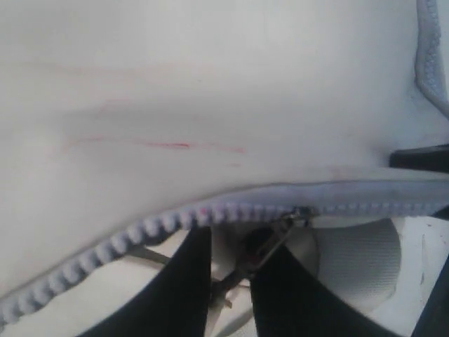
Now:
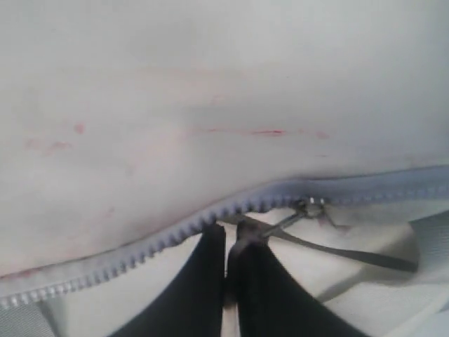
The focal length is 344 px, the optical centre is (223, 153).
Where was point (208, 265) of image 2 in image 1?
on the gripper
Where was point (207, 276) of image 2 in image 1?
on the gripper
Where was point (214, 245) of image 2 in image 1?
on the gripper
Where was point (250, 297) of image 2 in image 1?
on the gripper
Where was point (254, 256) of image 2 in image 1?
on the gripper
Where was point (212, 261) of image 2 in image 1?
on the gripper
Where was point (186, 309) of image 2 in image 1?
on the gripper
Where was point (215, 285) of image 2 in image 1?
on the gripper
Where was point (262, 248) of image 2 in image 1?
on the gripper
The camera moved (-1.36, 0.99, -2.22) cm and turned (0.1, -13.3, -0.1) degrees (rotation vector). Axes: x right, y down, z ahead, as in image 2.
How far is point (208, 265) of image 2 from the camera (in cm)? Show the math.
Match in image 1: it moves with the camera, so can't triangulate
Estimated depth ≈ 8.8 cm
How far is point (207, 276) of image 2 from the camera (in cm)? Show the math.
Match in image 1: it moves with the camera, so can't triangulate
Estimated depth ≈ 8.3 cm
